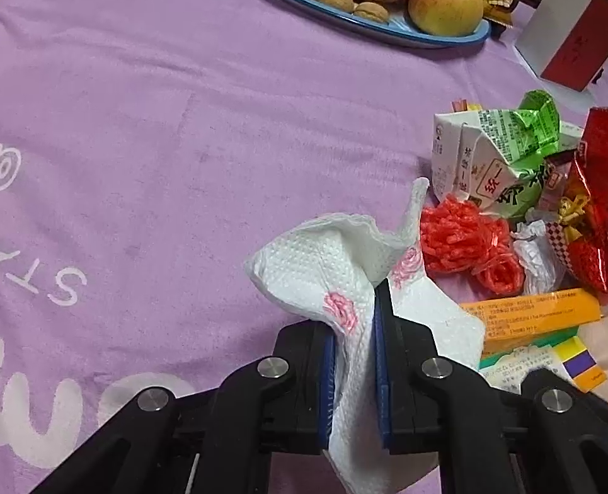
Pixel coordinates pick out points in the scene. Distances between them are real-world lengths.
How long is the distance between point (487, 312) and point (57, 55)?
0.34m

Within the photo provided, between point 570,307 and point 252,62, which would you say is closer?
point 570,307

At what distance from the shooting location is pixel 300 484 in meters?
0.14

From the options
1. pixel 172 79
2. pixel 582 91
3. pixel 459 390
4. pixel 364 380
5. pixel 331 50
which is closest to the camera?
pixel 459 390

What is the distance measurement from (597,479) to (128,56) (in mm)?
329

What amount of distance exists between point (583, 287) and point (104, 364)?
0.24 m

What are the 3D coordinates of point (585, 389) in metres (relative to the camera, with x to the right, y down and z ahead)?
(0.151, 0.086, 0.164)

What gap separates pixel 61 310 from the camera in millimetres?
157

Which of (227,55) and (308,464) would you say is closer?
(308,464)

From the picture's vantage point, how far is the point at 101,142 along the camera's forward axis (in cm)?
20.6

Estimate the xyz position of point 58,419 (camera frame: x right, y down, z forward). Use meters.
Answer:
(-0.109, 0.079, 0.133)

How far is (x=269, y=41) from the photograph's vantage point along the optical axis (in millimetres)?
288

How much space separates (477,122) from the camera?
8.10 inches

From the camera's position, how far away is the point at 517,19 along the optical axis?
18.66 inches

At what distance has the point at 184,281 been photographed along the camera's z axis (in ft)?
0.59

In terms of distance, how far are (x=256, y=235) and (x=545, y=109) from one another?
182 mm

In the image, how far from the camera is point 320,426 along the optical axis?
0.07 meters

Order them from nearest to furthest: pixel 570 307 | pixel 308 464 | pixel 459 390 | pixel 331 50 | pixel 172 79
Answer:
pixel 459 390, pixel 308 464, pixel 570 307, pixel 172 79, pixel 331 50

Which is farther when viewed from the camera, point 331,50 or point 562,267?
point 331,50

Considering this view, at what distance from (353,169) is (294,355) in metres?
0.17

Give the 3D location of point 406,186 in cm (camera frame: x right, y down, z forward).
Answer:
(6.5, -3.8, 23.8)

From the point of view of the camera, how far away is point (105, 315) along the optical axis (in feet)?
0.53

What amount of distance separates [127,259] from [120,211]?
0.03m
